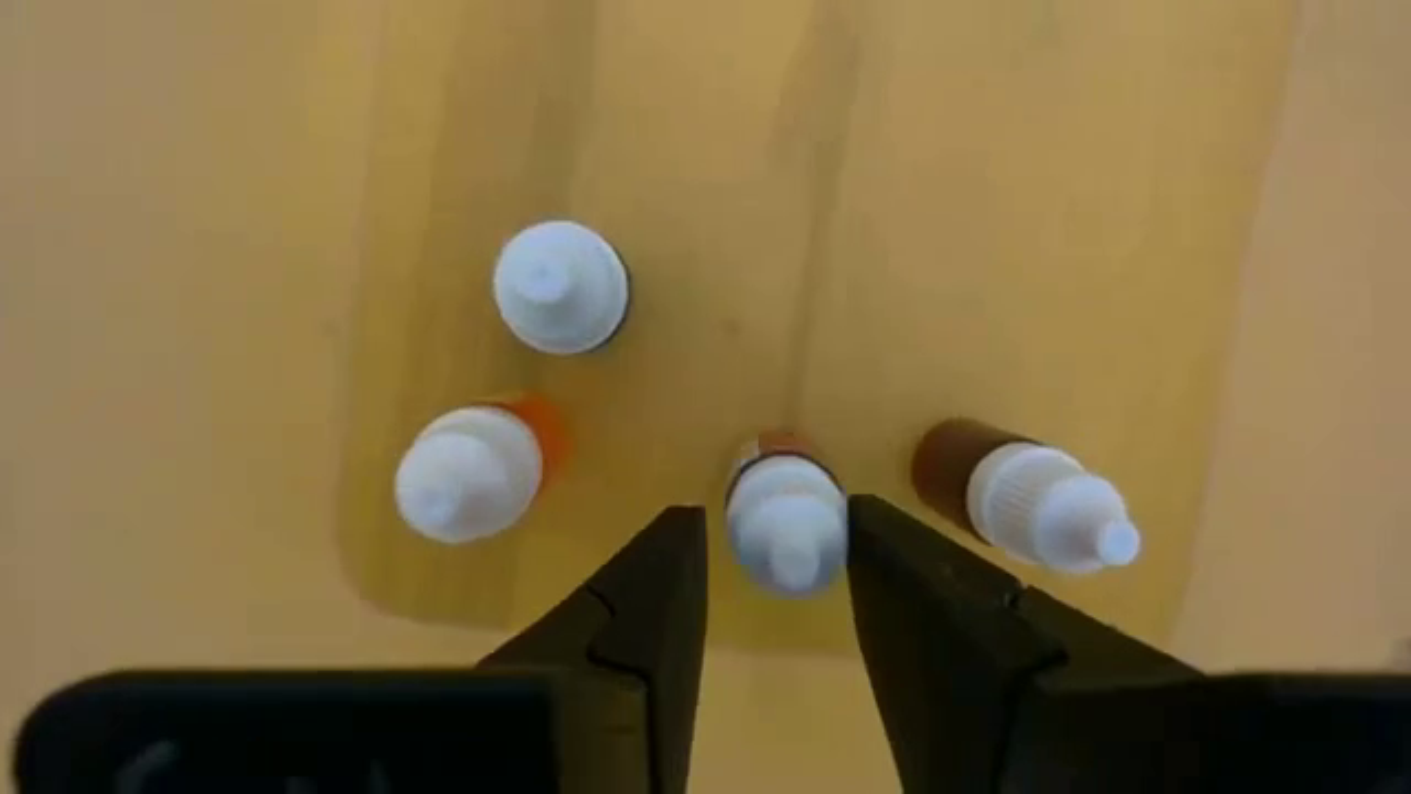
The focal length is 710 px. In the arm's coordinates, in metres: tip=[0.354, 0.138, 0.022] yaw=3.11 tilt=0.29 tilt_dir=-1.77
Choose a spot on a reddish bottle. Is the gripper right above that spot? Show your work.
Reddish bottle: at (783, 521)
Where the gripper would land: (778, 520)
Offset right in the picture ≈ -0.001 m
Offset up in the picture ≈ 0.003 m
Picture right, in the arm's axes = (cos(yaw), sin(yaw)) = (cos(3.11), sin(3.11)) = (-1.000, 0.032)
Picture up, in the arm's axes = (-sin(yaw), cos(yaw)) = (-0.032, -1.000)
Move = offset right × picture right + offset up × picture up = -0.001 × (-1.000, 0.032) + 0.003 × (-0.032, -1.000) = (0.001, -0.003) m
Goal = tip + move = (0.354, 0.138) + (0.001, -0.003) = (0.355, 0.135) m
Distance to move = √(0.001² + (-0.003)²) = 0.003 m
Lined up (within 0.02 m)? 0.003 < 0.02, so yes
